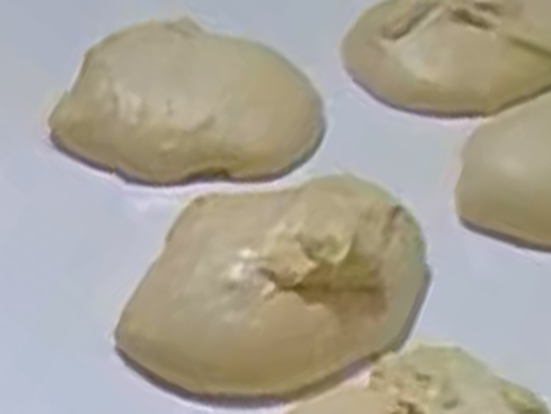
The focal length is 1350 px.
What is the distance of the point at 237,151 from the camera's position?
1034 mm

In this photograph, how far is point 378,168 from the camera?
1.063m

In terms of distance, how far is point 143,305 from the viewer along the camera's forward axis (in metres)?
0.906

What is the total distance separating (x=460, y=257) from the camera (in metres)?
1.040

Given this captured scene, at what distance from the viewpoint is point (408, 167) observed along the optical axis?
1033mm

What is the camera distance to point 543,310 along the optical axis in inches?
40.26

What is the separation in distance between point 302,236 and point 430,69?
0.415 meters

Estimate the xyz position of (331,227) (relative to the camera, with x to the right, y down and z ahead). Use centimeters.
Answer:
(3.5, 1.3, 86.0)

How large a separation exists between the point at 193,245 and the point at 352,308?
0.476 ft

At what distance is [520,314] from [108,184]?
33.1 centimetres

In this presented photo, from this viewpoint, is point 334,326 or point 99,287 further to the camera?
point 99,287

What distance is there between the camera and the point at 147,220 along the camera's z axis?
3.338 feet

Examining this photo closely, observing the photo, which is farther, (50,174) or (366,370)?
(50,174)

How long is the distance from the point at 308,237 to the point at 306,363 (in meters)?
0.079

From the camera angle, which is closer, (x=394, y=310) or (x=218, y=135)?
(x=394, y=310)

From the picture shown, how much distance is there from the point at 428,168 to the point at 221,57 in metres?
0.209

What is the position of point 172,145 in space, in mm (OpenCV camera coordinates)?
(-81, -48, 1053)

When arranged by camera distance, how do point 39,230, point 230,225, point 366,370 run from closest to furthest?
point 366,370 → point 230,225 → point 39,230

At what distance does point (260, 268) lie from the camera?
2.805 ft

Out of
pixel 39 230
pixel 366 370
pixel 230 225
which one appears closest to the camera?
pixel 366 370

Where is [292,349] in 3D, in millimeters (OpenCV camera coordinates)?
(10, 88, 836)

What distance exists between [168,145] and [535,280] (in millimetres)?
298

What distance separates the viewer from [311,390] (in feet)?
2.654
